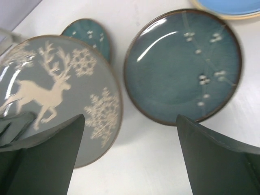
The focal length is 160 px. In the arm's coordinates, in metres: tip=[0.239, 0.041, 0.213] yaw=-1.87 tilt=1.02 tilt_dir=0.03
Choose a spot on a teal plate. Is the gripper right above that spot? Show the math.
Teal plate: pixel (182, 64)
Spot straight below the gripper: (174, 113)
Error right in the picture ~ 0.017 m
Error up in the picture ~ 0.094 m
Picture right, in the arm's axes = (cos(yaw), sin(yaw)) = (cos(-1.87), sin(-1.87)) = (-0.295, -0.956)
Picture up, in the arm's axes = (-sin(yaw), cos(yaw)) = (0.956, -0.295)
Move = error right * picture right + error up * picture up = 0.017 * (-0.295, -0.956) + 0.094 * (0.956, -0.295) = (0.085, -0.044) m
Target = tip + move = (0.239, 0.041) + (0.085, -0.044) = (0.324, -0.003) m
Length of the move = sqrt(0.085**2 + (-0.044)**2) = 0.096 m
Lined up (within 0.02 m)? 0.096 >= 0.02, so no
